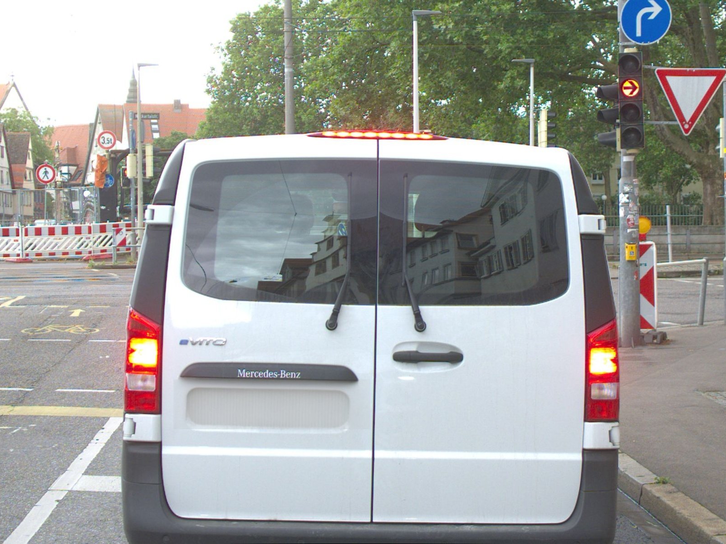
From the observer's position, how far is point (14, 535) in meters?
7.96

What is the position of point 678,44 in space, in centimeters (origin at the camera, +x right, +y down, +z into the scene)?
(998, -716, 4930)

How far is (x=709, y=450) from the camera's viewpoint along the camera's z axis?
10772 mm

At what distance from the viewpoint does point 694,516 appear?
8324 millimetres

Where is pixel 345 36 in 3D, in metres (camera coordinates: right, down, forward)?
(-0.54, -7.39, 49.00)

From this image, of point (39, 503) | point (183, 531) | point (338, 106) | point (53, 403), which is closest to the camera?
point (183, 531)

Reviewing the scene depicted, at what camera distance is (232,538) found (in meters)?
5.15

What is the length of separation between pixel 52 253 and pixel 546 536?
4232 centimetres

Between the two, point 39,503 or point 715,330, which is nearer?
point 39,503

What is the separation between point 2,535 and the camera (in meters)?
7.96

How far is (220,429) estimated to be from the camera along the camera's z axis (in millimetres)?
5135

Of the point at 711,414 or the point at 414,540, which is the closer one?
the point at 414,540

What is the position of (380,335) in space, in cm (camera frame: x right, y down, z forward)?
(6, 21, 516)

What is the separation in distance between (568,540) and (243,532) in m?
1.09

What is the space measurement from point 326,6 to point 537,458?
39.3 meters

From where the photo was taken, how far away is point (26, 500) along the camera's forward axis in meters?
9.00

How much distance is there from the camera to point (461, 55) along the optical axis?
41.7m

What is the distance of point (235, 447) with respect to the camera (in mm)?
5180

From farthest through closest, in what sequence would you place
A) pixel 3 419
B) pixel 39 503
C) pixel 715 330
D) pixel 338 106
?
pixel 338 106
pixel 715 330
pixel 3 419
pixel 39 503

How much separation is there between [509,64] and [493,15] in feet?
5.84

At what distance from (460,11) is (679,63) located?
9.50 metres

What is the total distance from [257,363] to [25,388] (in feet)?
32.5

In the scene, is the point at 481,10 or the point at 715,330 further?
the point at 481,10
